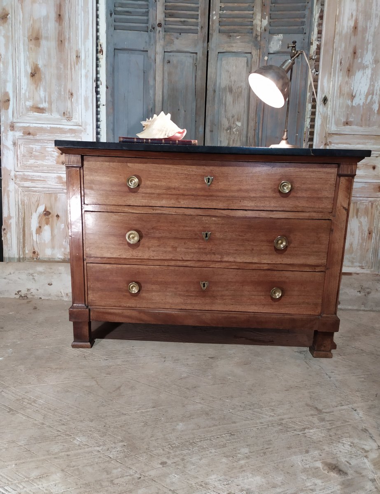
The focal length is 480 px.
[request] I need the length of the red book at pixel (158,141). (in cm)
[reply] 31.3 centimeters
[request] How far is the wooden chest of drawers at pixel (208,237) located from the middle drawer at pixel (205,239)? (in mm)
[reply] 16 millimeters
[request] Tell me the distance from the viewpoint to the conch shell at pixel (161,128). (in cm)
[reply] 209.1 centimeters
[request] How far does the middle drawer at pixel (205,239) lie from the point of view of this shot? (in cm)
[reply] 189.8 centimeters
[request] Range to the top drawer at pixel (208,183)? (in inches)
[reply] 73.1 inches
